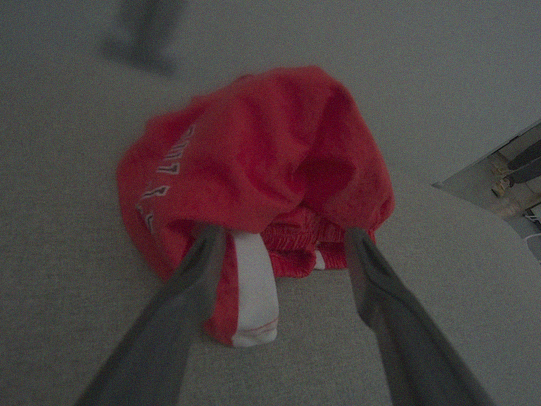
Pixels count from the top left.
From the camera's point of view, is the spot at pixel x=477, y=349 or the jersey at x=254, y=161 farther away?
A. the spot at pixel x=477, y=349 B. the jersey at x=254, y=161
A.
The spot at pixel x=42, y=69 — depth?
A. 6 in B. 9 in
B.
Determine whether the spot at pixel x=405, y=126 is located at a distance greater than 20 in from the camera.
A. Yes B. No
A.
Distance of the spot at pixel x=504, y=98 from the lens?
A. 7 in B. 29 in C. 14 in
B.
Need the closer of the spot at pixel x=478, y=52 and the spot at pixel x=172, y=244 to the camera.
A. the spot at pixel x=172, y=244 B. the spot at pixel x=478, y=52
A.
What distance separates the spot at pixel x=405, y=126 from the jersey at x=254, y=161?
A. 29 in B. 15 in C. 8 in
A.
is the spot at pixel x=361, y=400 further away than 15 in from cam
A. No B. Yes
A.
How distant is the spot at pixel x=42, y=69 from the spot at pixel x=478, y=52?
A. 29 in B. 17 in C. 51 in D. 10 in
A.
